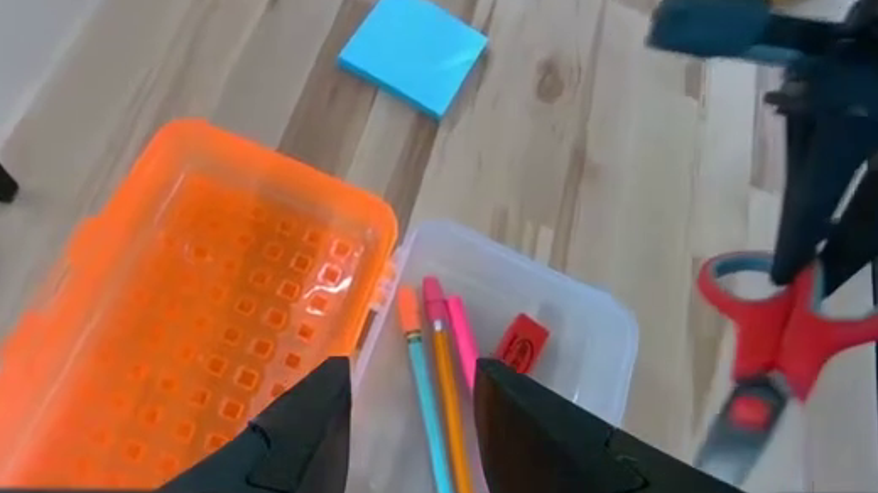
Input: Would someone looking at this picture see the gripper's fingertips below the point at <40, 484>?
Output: No.
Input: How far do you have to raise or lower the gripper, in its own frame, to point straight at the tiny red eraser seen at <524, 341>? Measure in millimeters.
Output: The up/down offset of the tiny red eraser seen at <524, 341> from the tool axis, in the tool frame, is 74 millimeters down.
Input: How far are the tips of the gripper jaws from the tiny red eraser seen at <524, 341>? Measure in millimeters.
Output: Straight-line range from the fingertips to the tiny red eraser seen at <524, 341>: 205 millimeters.
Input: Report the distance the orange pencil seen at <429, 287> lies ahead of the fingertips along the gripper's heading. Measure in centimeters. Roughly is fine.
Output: In the pointing direction, the distance still to close between the jaws and the orange pencil seen at <429, 287> is 19 centimeters.
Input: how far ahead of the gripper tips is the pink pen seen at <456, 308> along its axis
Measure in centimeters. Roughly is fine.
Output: In the gripper's forward direction, the gap from the tips to the pink pen seen at <456, 308> measures 18 centimeters.
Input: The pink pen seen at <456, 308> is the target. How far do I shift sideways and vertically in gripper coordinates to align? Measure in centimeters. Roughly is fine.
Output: The sideways and vertical offset from the gripper's axis to the pink pen seen at <456, 308> is 4 centimeters right and 6 centimeters down.
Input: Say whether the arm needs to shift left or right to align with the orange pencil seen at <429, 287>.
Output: Aligning the TCP with the orange pencil seen at <429, 287> requires a shift to the right.
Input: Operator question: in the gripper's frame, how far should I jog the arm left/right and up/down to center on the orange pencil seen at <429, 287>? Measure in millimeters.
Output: The in-plane displacement from the gripper axis to the orange pencil seen at <429, 287> amounts to 21 millimeters right and 46 millimeters down.
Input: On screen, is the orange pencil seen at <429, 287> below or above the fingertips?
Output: In the photo, the orange pencil seen at <429, 287> is above the fingertips.
